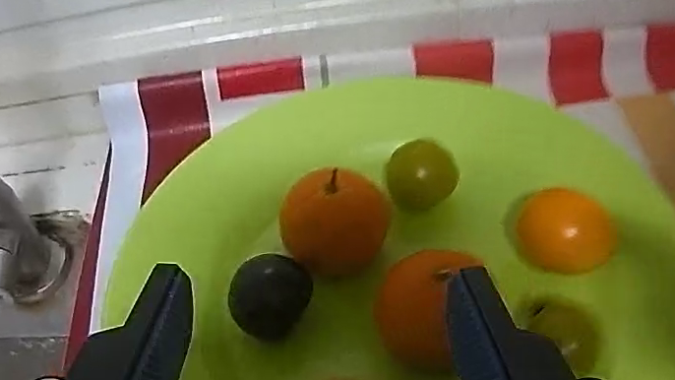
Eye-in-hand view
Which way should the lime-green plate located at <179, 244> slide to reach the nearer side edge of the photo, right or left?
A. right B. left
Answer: B. left
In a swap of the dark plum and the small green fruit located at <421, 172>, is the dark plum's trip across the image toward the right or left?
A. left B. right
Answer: B. right
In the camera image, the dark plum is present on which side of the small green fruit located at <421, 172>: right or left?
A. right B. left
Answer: B. left
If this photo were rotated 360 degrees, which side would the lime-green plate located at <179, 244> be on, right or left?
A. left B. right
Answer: A. left
